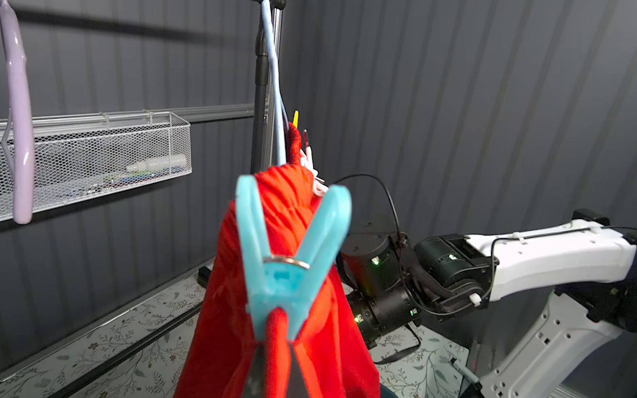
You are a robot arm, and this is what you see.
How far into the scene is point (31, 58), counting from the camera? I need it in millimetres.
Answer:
449
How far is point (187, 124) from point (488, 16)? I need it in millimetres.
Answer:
669
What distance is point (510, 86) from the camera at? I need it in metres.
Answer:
0.688
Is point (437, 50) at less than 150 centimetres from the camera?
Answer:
Yes
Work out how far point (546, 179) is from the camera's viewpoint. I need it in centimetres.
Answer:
70.3
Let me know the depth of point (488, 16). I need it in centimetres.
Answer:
67.3
